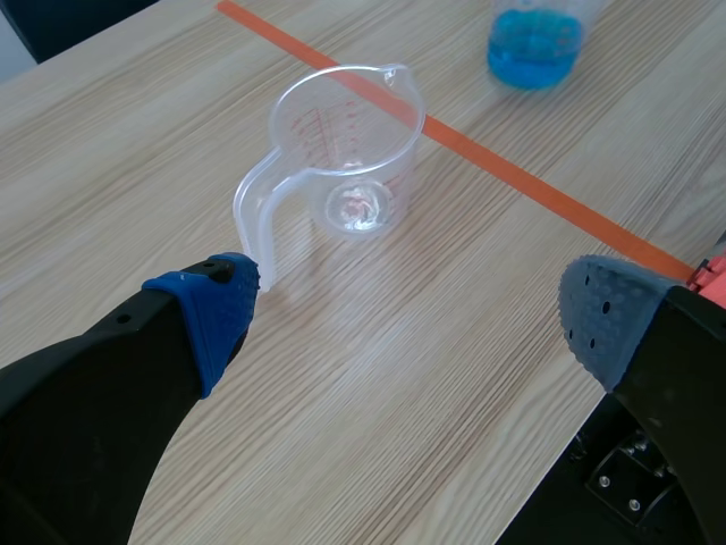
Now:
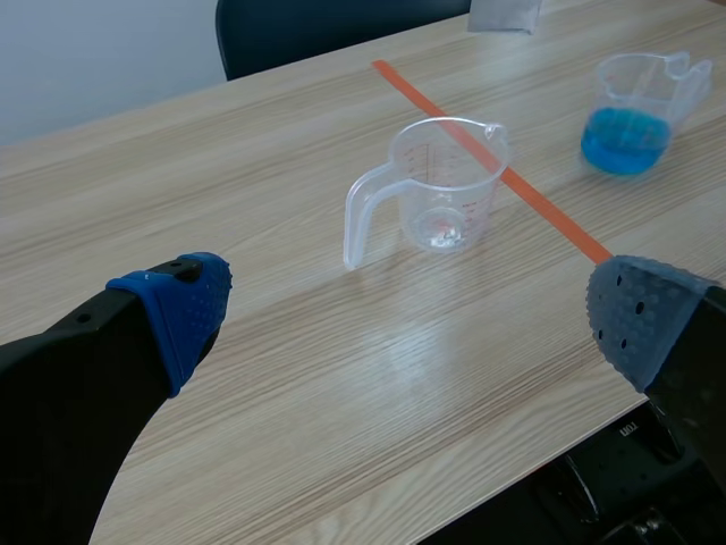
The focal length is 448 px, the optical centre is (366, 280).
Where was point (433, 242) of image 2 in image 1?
[355, 226]
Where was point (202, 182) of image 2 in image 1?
[39, 217]
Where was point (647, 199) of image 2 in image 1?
[573, 112]
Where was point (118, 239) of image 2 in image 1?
out of view
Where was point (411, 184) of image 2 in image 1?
[312, 175]
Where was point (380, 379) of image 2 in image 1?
[341, 423]
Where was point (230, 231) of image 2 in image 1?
[97, 277]
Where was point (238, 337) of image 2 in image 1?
hidden
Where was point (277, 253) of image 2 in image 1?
hidden
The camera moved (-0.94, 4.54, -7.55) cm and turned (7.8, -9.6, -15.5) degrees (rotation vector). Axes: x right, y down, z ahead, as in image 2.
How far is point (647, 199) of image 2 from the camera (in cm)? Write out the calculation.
Same point in image 1: (573, 112)
Lens distortion: small
Corrected for the turn = (573, 112) rotated by (-7.8, 9.6, 15.5) degrees = (696, 239)
Parallax in x = 696 - 647 = 49 px
Pixels from centre = 696 - 366 = 330 px
Depth = (focal length * move right - pixels from centre * move ahead) / parallax = (448 * (-0.94) - 330 * (-7.55)) / 49 = (-421.12 - (-2491.5)) / 49 = 2070.38 / 49 = 42.3 cm
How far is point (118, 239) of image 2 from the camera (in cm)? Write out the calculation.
Same point in image 1: out of view, so can't triangulate
Estimated depth ≈ 43.3 cm
